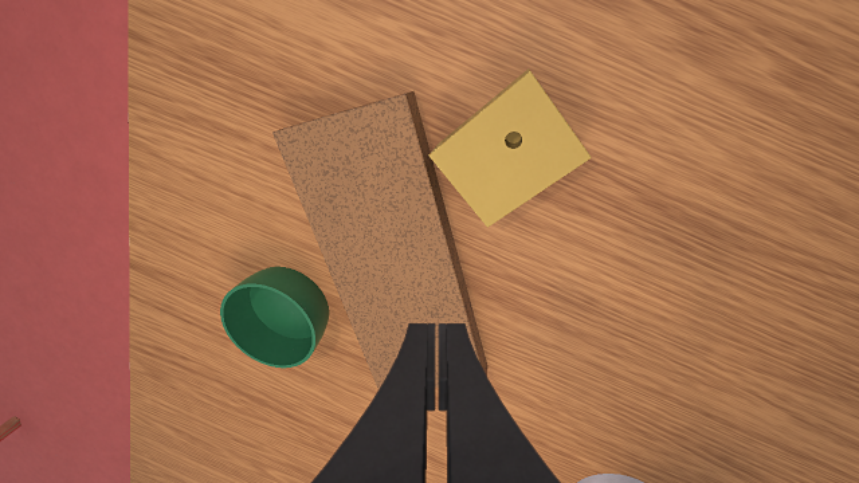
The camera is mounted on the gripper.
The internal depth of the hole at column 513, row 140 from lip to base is 1.7 cm.
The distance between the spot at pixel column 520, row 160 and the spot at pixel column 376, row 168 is 10.1 cm.
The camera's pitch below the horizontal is 62 deg.
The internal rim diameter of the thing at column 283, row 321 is 8.6 cm.
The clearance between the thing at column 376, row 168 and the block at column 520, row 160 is 0.7 cm.
